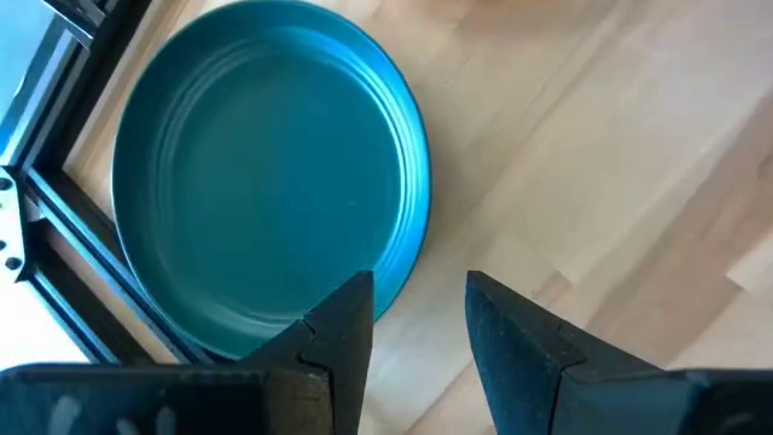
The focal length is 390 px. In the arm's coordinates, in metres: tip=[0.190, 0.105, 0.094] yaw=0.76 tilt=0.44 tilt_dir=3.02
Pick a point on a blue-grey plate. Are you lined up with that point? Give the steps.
Blue-grey plate: at (272, 156)
Going straight down, the gripper lands at: (465, 253)
Error right in the picture ≈ -0.115 m
Error up in the picture ≈ 0.057 m
Picture right, in the arm's axes = (cos(yaw), sin(yaw)) = (cos(0.76), sin(0.76)) = (0.725, 0.689)
Picture up, in the arm's axes = (-sin(yaw), cos(yaw)) = (-0.689, 0.725)
Move = error right × picture right + error up × picture up = -0.115 × (0.725, 0.689) + 0.057 × (-0.689, 0.725) = (-0.123, -0.038) m
New position = tip + move = (0.190, 0.105) + (-0.123, -0.038) = (0.067, 0.067) m
Distance to move = √((-0.123)² + (-0.038)²) = 0.129 m
Lined up (within 0.02 m)? 0.129 ≥ 0.02, so no
